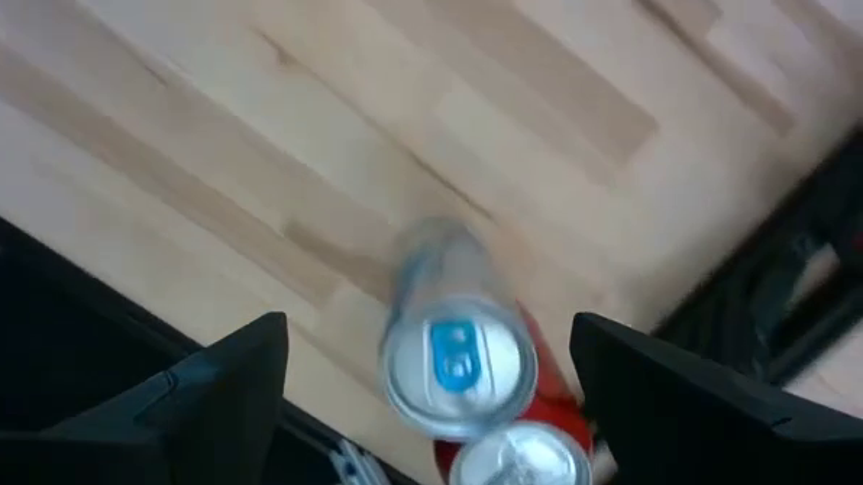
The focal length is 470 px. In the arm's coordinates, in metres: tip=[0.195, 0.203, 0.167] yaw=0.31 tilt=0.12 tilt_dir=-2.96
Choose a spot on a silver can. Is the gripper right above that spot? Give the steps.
Silver can: at (459, 361)
Spot straight below the gripper: (451, 189)
Offset right in the picture ~ 0.005 m
Offset up in the picture ~ -0.030 m
Picture right, in the arm's axes = (cos(yaw), sin(yaw)) = (cos(0.31), sin(0.31)) = (0.952, 0.305)
Picture up, in the arm's axes = (-sin(yaw), cos(yaw)) = (-0.305, 0.952)
Move = offset right * picture right + offset up * picture up = 0.005 * (0.952, 0.305) + (-0.030) * (-0.305, 0.952) = (0.014, -0.027) m
New position = tip + move = (0.195, 0.203) + (0.014, -0.027) = (0.209, 0.176) m
Distance to move = sqrt(0.014**2 + (-0.027)**2) = 0.030 m
Lined up (within 0.02 m)? 0.030 >= 0.02, so no
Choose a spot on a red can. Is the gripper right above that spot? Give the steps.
Red can: at (517, 466)
Spot straight below the gripper: (451, 189)
Offset right in the picture ~ 0.030 m
Offset up in the picture ~ -0.080 m
Picture right, in the arm's axes = (cos(yaw), sin(yaw)) = (cos(0.31), sin(0.31)) = (0.952, 0.305)
Picture up, in the arm's axes = (-sin(yaw), cos(yaw)) = (-0.305, 0.952)
Move = offset right * picture right + offset up * picture up = 0.030 * (0.952, 0.305) + (-0.080) * (-0.305, 0.952) = (0.053, -0.067) m
New position = tip + move = (0.195, 0.203) + (0.053, -0.067) = (0.248, 0.136) m
Distance to move = sqrt(0.053**2 + (-0.067)**2) = 0.085 m
Lined up (within 0.02 m)? 0.085 >= 0.02, so no
